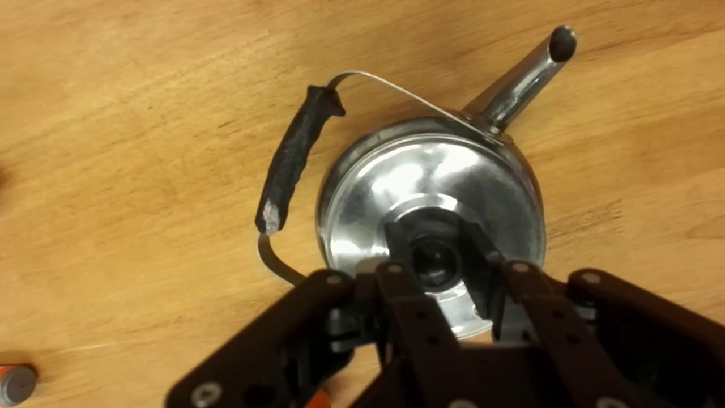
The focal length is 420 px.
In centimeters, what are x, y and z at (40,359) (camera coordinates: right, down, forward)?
(-24.8, 11.8, 31.9)

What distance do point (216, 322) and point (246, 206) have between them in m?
0.092

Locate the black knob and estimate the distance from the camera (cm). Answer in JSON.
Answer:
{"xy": [435, 263], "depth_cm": 16.5}

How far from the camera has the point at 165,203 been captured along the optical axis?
274mm

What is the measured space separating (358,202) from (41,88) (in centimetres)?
22.3

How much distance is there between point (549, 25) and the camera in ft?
0.743

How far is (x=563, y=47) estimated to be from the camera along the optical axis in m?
0.167

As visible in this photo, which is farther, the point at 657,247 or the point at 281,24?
the point at 657,247

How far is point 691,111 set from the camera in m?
0.234

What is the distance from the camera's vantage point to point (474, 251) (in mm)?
154

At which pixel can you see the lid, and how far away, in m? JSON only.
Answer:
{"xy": [402, 181], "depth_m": 0.175}

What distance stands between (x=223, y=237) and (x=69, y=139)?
11.4cm

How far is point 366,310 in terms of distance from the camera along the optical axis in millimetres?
118

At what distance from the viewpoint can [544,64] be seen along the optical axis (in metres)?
0.166

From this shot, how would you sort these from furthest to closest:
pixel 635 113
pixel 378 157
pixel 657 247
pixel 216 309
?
pixel 216 309
pixel 657 247
pixel 635 113
pixel 378 157

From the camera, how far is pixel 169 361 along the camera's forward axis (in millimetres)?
311

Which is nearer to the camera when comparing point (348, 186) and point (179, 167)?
point (348, 186)

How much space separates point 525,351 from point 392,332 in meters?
0.030

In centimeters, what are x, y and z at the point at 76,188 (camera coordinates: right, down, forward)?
(-19.0, -1.1, 27.5)
